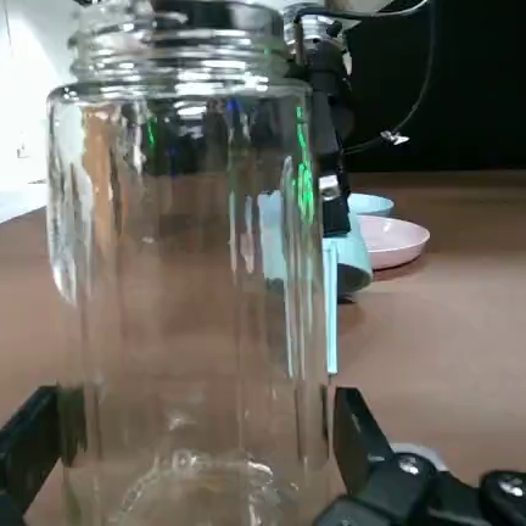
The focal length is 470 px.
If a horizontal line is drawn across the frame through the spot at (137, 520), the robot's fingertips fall above it.
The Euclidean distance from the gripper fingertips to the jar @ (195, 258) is 0.067 m.
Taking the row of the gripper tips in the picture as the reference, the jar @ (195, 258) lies above it.
